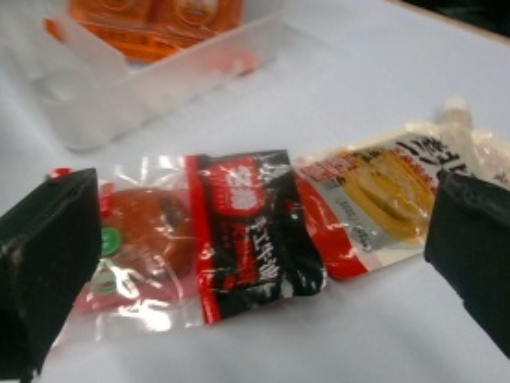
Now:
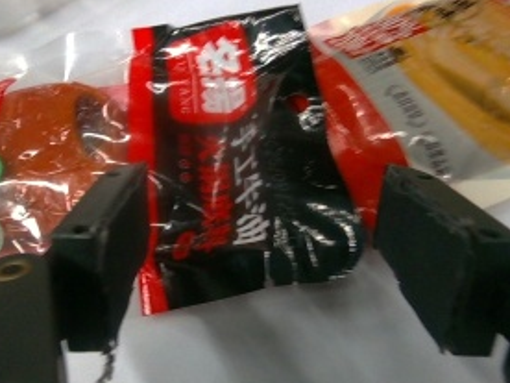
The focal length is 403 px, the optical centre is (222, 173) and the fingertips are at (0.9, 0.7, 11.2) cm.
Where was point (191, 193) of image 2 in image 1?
[231, 254]
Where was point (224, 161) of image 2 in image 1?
[248, 237]
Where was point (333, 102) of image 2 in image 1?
[307, 206]
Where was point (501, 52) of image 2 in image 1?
[395, 182]
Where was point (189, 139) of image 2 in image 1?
[226, 224]
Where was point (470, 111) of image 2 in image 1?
[379, 213]
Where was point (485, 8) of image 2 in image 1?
[386, 157]
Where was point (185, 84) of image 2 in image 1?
[221, 191]
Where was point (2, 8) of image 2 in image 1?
[93, 136]
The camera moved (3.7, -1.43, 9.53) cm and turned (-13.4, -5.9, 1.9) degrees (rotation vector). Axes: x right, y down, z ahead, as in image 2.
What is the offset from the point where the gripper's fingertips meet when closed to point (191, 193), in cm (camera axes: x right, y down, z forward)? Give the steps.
Same point in image 1: (231, 254)
Lens distortion: small
With the camera's turn undone = (231, 254) rotated by (13.4, 5.9, -1.9) degrees = (273, 158)
Disparity in x = 273 - 191 = 82 px
Pixels from centre = 273 - 222 = 51 px
Depth = (focal length * move right - pixels from centre * move ahead) / disparity = (403 * 3.7 - 51 * 9.53) / 82 = (1491.1 - 486.03) / 82 = 1005.07 / 82 = 12.3 cm
Right of the camera = (x - centre x) * depth / focal length = (191 - 222) * 12.3 / 403 = -0.9 cm
Down from the camera = (y - centre y) * depth / focal length = (193 - 173) * 12.3 / 403 = 0.6 cm
Offset = (right, down, depth) - fingertips = (-0.9, 0.6, 12.3) - (0.9, 0.7, 11.2) = (-1.8, -0.1, 1.1) cm
Between the fingers? maybe
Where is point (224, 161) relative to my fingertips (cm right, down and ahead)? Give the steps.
Same point in image 1: (248, 237)
Lens distortion: small
With the camera's turn undone = (248, 237) rotated by (13.4, 5.9, -1.9) degrees = (290, 141)
Disparity in x = 290 - 224 = 66 px
Pixels from centre = 290 - 222 = 68 px
Depth = (focal length * move right - pixels from centre * move ahead) / disparity = (403 * 3.7 - 68 * 9.53) / 66 = (1491.1 - 648.04) / 66 = 843.06 / 66 = 12.8 cm
Right of the camera = (x - centre x) * depth / focal length = (224 - 222) * 12.8 / 403 = 0.1 cm
Down from the camera = (y - centre y) * depth / focal length = (161 - 173) * 12.8 / 403 = -0.4 cm
Offset = (right, down, depth) - fingertips = (0.1, -0.4, 12.8) - (0.9, 0.7, 11.2) = (-0.8, -1.1, 1.6) cm
Between the fingers? no
